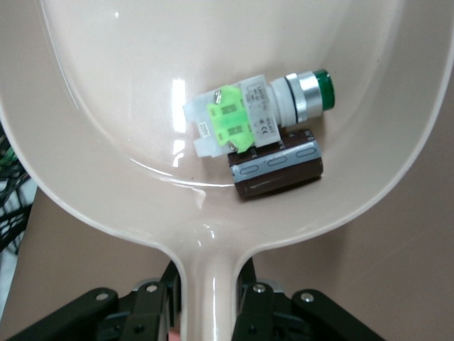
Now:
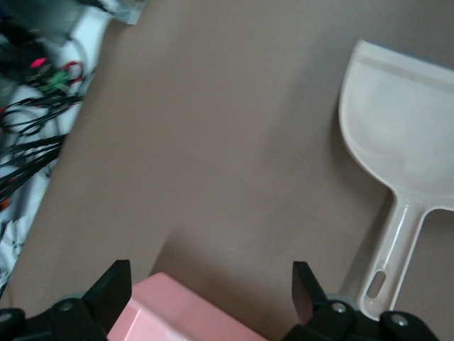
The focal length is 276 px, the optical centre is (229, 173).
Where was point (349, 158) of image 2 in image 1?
hidden
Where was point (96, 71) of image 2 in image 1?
hidden
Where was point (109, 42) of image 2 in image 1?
hidden
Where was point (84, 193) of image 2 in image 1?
[59, 260]
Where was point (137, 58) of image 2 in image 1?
hidden
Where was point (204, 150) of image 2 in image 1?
hidden
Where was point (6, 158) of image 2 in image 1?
out of view
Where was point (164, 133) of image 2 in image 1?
hidden
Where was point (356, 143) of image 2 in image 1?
hidden
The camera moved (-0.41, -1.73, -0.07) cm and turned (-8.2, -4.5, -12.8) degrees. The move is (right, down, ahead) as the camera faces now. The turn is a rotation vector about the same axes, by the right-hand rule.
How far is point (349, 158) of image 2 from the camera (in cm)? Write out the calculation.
Same point in image 1: hidden, so can't triangulate
Estimated depth ≈ 34.7 cm
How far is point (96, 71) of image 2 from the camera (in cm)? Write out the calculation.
Same point in image 1: hidden, so can't triangulate
Estimated depth ≈ 43.0 cm
